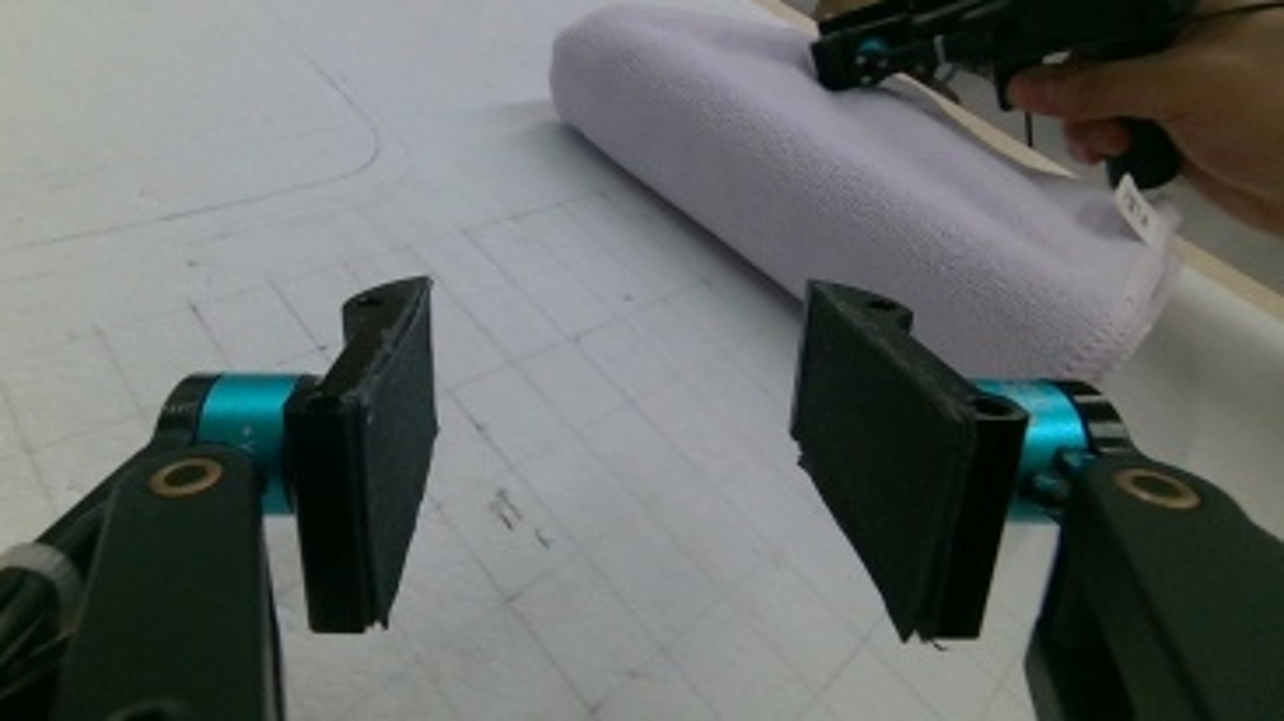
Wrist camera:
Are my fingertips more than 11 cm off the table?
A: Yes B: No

B

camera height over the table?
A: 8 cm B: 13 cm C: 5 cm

B

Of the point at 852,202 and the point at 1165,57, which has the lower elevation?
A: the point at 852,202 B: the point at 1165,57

A

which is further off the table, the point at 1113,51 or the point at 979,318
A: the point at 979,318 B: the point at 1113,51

B

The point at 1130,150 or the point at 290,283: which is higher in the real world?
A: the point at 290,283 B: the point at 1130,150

B

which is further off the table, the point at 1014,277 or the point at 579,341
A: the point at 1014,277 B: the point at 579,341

A

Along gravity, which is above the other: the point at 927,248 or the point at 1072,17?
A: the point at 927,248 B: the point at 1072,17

B

